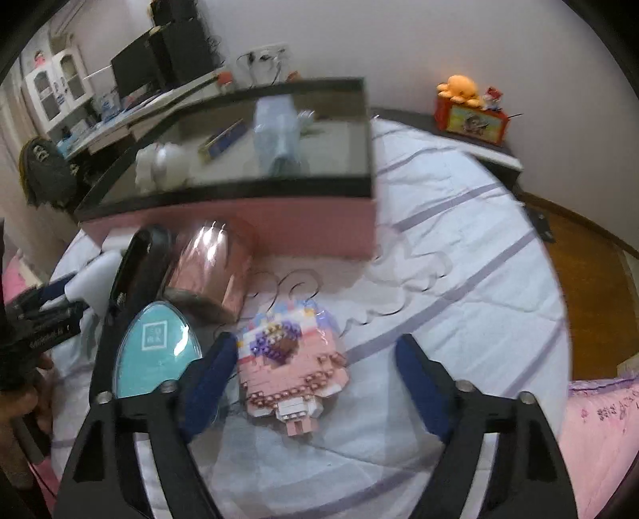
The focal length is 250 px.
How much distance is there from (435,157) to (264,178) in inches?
7.16

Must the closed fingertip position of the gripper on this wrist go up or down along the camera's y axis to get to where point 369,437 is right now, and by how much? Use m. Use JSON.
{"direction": "down", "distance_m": 0.039}

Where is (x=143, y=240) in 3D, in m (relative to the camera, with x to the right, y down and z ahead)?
(-0.110, -0.021, 0.129)

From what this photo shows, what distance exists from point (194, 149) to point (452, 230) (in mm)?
317

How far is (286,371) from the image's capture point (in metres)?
0.101

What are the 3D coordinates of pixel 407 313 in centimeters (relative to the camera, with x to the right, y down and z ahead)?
(5.0, 2.2, 12.6)

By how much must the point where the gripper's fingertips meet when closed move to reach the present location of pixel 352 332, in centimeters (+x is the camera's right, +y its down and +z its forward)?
(1.8, -0.6, -0.5)

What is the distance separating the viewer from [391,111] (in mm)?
982

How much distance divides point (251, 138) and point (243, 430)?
29.2 centimetres

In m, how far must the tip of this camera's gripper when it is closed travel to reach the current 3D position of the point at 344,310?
0.023

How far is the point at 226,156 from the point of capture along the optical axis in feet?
0.797

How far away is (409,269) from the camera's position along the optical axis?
14.1cm

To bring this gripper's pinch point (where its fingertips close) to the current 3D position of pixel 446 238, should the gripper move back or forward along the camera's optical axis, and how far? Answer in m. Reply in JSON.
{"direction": "forward", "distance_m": 0.020}

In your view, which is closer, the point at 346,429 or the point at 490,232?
the point at 346,429

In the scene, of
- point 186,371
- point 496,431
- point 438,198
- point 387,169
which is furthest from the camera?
point 387,169

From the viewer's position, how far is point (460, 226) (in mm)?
154

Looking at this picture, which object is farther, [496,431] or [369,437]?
[369,437]

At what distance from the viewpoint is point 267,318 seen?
0.118 m

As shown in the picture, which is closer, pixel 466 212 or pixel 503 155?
pixel 466 212

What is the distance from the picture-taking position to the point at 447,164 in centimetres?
19.4

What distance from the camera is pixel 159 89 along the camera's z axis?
0.874m

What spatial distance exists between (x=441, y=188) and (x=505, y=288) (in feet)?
0.318

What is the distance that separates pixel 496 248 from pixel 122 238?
0.906 ft

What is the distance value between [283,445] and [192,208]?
5.43 inches

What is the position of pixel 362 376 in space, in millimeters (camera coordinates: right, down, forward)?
(23, 50, 111)

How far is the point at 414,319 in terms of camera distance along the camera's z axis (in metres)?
0.123

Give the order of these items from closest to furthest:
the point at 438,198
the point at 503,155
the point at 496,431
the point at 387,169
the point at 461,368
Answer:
the point at 496,431
the point at 461,368
the point at 438,198
the point at 387,169
the point at 503,155
